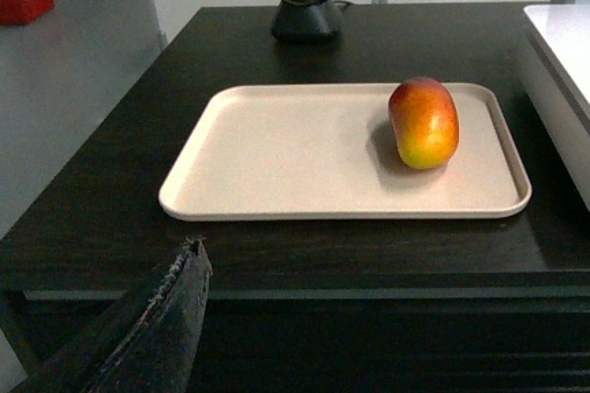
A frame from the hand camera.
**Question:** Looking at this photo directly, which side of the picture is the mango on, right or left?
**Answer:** right

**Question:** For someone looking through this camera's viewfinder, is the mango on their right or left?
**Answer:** right

